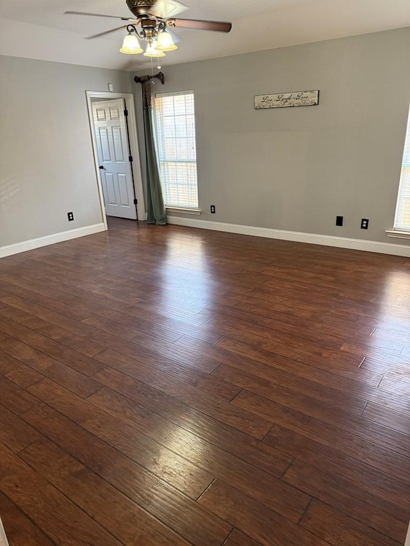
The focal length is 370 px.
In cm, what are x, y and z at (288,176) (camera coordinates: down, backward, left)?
(-128, -485, -110)

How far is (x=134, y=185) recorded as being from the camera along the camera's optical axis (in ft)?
21.3

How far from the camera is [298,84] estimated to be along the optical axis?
4.46 metres

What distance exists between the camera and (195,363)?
2414 mm

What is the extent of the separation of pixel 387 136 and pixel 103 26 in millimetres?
3456

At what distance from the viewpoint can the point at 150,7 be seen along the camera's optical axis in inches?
99.0

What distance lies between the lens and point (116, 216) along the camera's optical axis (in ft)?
23.0

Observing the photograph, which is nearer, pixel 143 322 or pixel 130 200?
pixel 143 322

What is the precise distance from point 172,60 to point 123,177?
210 centimetres

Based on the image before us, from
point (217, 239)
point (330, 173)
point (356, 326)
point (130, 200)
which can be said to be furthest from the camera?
point (130, 200)

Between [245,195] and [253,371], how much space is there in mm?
3483

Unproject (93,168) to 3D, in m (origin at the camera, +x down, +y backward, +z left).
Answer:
(-1.63, -5.72, 1.73)

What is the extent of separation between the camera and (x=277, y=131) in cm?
477

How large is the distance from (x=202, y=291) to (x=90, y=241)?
2.64 meters

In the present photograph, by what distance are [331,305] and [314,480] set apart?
6.01 feet

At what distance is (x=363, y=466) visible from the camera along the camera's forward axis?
163 cm

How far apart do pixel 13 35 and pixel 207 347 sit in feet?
13.6

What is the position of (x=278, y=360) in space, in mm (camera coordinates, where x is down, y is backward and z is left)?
(575, -2426, -484)

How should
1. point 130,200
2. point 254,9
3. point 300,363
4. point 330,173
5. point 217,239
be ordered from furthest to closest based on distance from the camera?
point 130,200 → point 217,239 → point 330,173 → point 254,9 → point 300,363

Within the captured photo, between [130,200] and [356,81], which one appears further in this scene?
[130,200]

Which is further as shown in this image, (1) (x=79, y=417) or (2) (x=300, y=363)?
(2) (x=300, y=363)

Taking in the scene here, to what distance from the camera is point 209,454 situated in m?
1.72

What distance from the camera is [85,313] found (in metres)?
3.20
